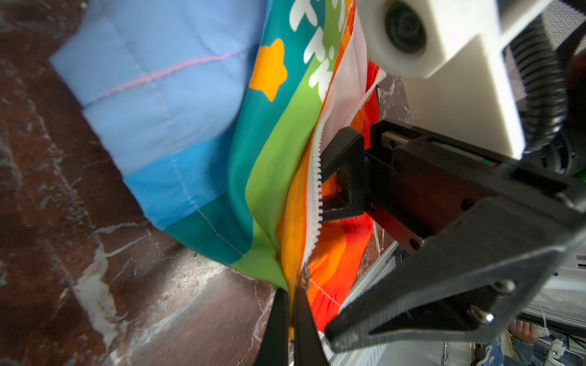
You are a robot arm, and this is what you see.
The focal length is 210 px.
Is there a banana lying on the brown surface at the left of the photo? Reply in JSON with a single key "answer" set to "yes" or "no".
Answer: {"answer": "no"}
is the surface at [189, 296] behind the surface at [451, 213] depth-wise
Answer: Yes.
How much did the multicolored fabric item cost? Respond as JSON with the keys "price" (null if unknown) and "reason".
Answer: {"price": null, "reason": "The photo can't tell what it cost."}
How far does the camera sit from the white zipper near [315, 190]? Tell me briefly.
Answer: It's roughly 10.7 centimetres from the lens.
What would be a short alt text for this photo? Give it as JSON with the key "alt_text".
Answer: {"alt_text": "Black robot grippers at a colorful fabric item with a white zipper, above a brown marbled surface"}
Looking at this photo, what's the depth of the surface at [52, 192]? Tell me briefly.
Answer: 8.8 centimetres.
